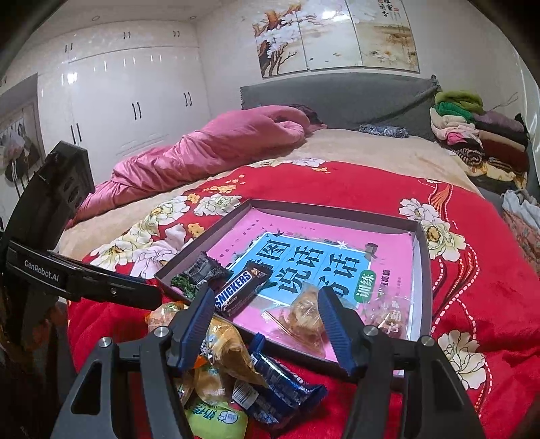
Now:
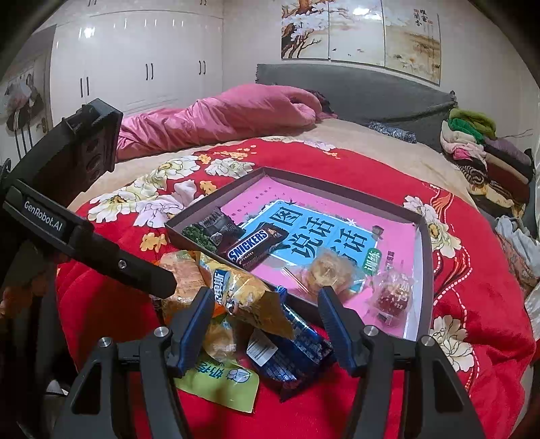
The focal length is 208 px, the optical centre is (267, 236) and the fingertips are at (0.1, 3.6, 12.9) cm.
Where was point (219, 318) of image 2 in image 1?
[204, 367]
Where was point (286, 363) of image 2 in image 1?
[267, 407]
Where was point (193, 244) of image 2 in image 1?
[180, 295]
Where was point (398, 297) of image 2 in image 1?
[388, 328]
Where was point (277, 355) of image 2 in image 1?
[259, 399]
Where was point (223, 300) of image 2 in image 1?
[205, 350]
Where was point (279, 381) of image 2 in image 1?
[263, 423]
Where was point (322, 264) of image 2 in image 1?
[301, 305]
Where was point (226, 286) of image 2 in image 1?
[207, 337]
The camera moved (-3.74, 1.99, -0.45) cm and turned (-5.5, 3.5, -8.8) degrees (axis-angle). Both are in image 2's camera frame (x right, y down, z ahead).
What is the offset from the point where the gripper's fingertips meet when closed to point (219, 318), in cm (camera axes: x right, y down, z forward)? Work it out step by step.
Same point in image 1: (204, 367)
Lens distortion: too large to triangulate
Depth by eye: about 15.8 cm
Right of the camera: about -4.0 cm
Down from the camera: about 6.7 cm
From the fingertips = (right, down, depth) - fingertips = (-4.0, 6.7, 15.8) - (0.1, 3.6, 12.9) = (-4.1, 3.1, 2.9) cm
Would closing now pinch that exact spot? no
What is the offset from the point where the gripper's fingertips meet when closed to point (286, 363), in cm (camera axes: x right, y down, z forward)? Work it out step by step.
Same point in image 1: (267, 407)
Lens distortion: too large to triangulate
Depth by eye: about 12.4 cm
Right of the camera: about 1.3 cm
Down from the camera: about 8.8 cm
From the fingertips = (right, down, depth) - fingertips = (1.3, 8.8, 12.4) - (0.1, 3.6, 12.9) = (1.2, 5.2, -0.5) cm
Would closing now pinch that exact spot? no
